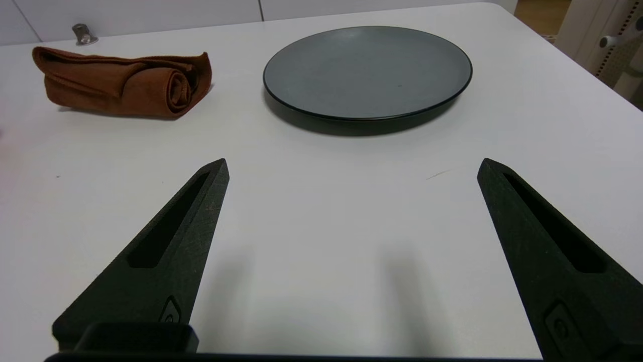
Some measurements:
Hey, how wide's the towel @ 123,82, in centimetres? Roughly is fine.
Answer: 6 cm.
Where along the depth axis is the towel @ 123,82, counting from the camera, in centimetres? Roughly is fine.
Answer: 34 cm.
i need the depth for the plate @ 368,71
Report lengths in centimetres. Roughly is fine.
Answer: 40 cm.
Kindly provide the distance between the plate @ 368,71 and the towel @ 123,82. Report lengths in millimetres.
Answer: 272 mm.
